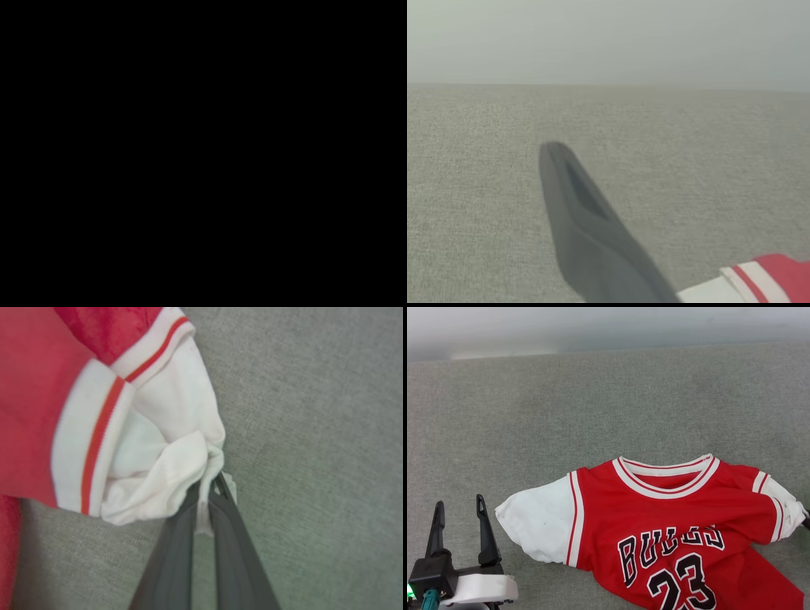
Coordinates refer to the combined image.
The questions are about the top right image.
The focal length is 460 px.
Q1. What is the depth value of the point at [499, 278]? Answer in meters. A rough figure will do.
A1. 0.23

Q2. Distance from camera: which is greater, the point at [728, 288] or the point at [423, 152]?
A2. point at [423, 152]

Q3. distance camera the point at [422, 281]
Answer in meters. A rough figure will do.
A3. 0.22

